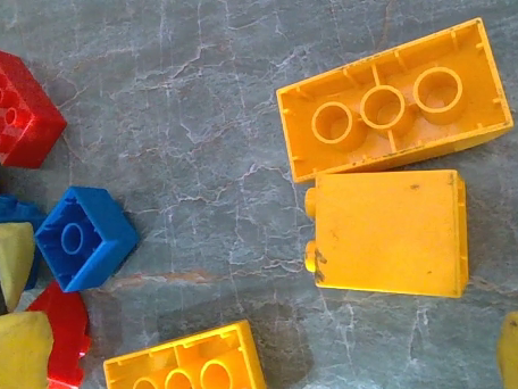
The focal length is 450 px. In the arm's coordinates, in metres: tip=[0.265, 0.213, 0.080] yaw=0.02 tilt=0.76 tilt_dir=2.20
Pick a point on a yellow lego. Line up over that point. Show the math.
Yellow lego: at (197, 386)
Going straight down, the gripper lands at: (365, 296)
Error right in the image ≈ -0.054 m
Error up in the image ≈ -0.031 m
Image right, in the arm's axes = (cos(yaw), sin(yaw)) = (cos(0.02), sin(0.02)) = (1.000, 0.020)
Image up, in the arm's axes = (-sin(yaw), cos(yaw)) = (-0.020, 1.000)
Move = error right × image right + error up × image up = -0.054 × (1.000, 0.020) + (-0.031) × (-0.020, 1.000) = (-0.053, -0.032) m
Goal = tip + move = (0.265, 0.213) + (-0.053, -0.032) = (0.212, 0.181) m
Length of the move = √((-0.053)² + (-0.032)²) = 0.062 m
Lined up to begin with (within 0.02 m)? 0.062 ≥ 0.02, so no
